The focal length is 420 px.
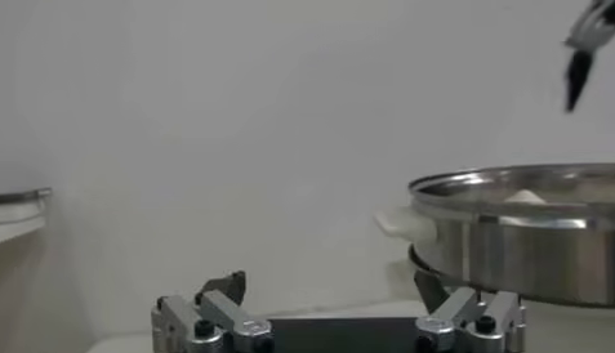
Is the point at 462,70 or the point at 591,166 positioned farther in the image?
the point at 462,70

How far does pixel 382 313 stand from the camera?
0.670 meters

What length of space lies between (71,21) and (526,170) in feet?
2.160

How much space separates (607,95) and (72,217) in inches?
35.17

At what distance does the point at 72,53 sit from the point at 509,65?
0.678 m

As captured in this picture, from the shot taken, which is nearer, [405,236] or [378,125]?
[405,236]

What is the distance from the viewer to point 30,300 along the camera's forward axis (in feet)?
2.203

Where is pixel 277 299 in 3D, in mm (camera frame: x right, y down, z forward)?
(-49, 204, 702)

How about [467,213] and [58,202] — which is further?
[58,202]

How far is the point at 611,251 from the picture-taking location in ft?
0.893

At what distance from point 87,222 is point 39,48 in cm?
26.9

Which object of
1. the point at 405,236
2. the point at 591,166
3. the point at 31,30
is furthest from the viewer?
the point at 31,30

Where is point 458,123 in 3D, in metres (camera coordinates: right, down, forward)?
(0.245, -0.087, 0.686)

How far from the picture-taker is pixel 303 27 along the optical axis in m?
0.648

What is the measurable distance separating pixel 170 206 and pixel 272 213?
0.528ft

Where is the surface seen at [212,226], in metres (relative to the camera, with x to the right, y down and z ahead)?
(-0.153, 0.079, 0.678)

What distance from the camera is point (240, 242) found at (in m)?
0.685

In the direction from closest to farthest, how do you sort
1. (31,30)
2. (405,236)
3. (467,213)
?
(467,213) → (405,236) → (31,30)

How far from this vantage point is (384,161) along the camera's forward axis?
0.685 m

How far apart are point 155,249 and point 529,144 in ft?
2.088

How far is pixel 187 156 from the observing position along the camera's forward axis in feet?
2.165

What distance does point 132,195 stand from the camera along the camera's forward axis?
662 mm

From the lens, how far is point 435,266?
0.360m
